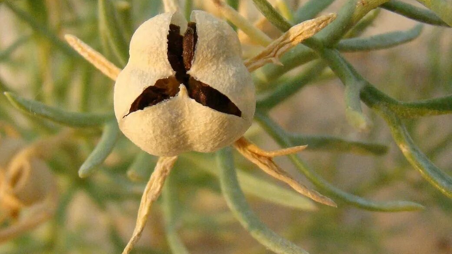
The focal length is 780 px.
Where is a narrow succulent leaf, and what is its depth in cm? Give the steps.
Pixel: (323, 183)
Opposite edges: (254, 117), (419, 209)
Size in pixels = √((419 − 254)² + (209 − 117)²) = 189 px
True size ≈ 1.4 cm
Distance = focal length × true size / size in pixels = 780 × 1.4 / 189 = 5.8 cm
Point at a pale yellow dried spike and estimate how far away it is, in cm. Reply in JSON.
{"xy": [149, 199], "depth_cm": 5.2}
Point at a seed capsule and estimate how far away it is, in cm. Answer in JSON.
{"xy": [184, 85], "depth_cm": 4.6}
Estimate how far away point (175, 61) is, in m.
0.048
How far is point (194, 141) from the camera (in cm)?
4.8
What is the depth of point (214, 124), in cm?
4.7
